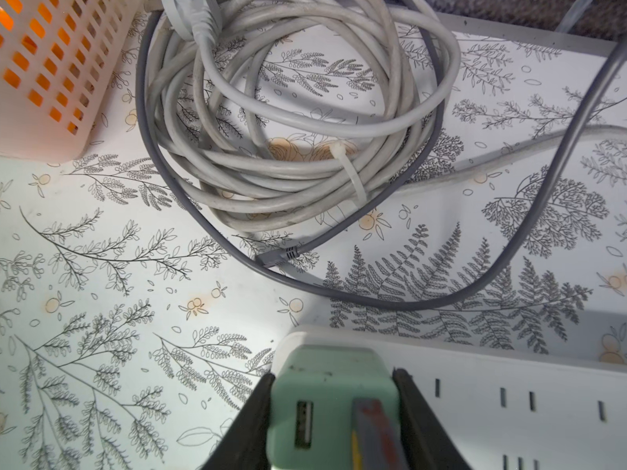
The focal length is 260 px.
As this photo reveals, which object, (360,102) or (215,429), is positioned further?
(360,102)

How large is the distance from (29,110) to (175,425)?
0.618ft

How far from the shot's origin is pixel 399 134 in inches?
6.10

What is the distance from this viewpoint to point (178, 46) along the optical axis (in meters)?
0.21

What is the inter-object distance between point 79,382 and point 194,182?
0.13 m

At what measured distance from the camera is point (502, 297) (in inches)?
5.93

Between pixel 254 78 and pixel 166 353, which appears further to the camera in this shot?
pixel 254 78

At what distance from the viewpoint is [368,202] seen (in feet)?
0.53

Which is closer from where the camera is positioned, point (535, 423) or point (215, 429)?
point (535, 423)

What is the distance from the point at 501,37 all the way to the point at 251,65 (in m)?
0.20

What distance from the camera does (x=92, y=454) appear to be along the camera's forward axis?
157 millimetres

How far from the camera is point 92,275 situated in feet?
0.61

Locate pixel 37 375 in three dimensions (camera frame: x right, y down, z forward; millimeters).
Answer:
(-169, 80, 172)

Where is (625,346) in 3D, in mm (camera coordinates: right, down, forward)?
(176, 59, 136)

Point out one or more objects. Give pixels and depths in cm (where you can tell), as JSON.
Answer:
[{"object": "white strip", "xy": [540, 399], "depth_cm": 11.2}, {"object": "charger", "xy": [317, 411], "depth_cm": 7.5}, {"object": "grey cable", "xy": [399, 306]}]

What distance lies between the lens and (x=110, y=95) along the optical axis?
0.729 feet

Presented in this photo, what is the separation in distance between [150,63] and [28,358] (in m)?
0.20

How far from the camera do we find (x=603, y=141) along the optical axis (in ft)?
0.54
